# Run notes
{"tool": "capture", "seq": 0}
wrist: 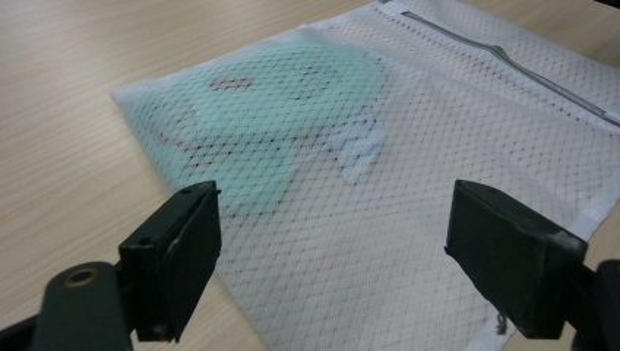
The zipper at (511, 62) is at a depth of 30.2 cm.
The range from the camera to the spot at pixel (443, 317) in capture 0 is 16.2 cm.
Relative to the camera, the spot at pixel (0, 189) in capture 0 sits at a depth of 19.2 cm.
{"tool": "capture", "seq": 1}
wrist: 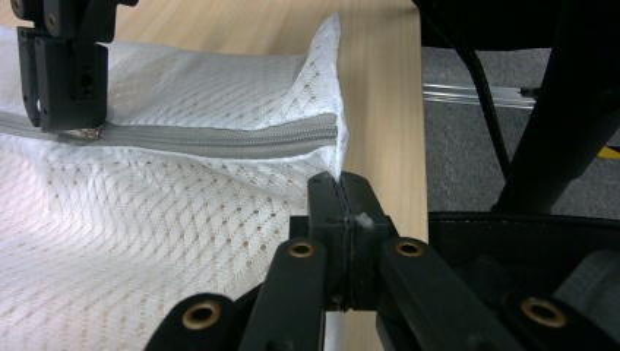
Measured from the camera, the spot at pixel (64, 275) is 13.1 cm away.
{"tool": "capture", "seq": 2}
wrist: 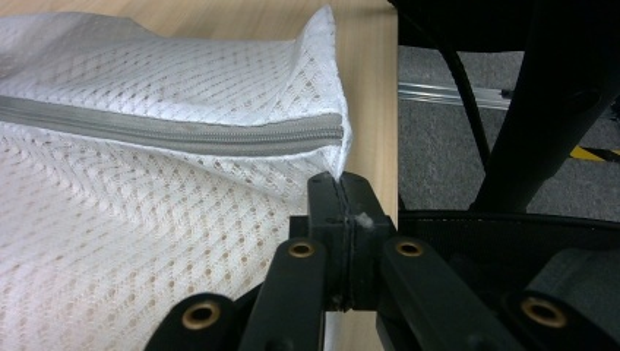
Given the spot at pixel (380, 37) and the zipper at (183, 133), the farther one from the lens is the spot at pixel (380, 37).
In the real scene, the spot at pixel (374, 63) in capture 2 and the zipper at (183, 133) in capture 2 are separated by 12.5 cm, point to point.
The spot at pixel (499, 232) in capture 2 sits 28.2 cm from the camera.
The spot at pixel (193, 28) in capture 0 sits 31.4 cm from the camera.
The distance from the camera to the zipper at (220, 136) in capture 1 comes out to 16.6 cm.
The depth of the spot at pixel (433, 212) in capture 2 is 29.4 cm.
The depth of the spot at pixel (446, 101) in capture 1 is 111.4 cm.
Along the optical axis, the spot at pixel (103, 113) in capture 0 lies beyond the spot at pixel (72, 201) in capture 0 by 4.5 cm.
